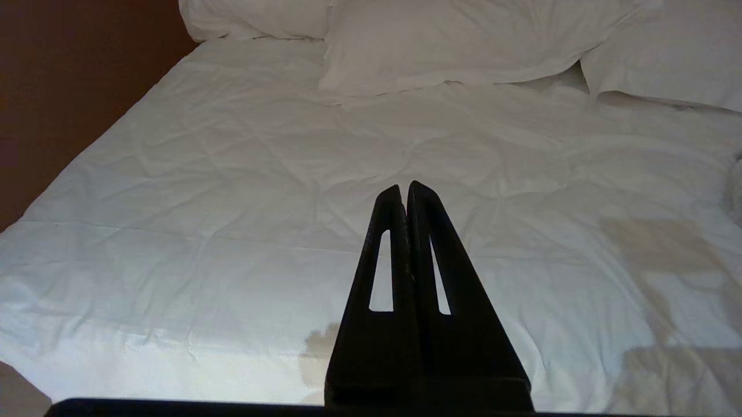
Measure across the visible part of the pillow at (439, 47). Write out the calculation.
Real size ≈ 60.6 cm
Opposite edges: (328, 47), (591, 47)
Size in the image = 591 - 328 = 263 px
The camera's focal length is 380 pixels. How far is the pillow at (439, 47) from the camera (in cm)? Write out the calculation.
Depth = focal length · real size / size in the image = 380 · 60.6 / 263 = 87.6 cm
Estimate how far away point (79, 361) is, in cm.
52.5
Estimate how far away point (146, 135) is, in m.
0.77
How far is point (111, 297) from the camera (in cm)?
52.2
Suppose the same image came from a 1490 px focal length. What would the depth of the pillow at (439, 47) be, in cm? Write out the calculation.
Depth = focal length · real size / size in the image = 1490 · 60.6 / 263 = 343.3 cm
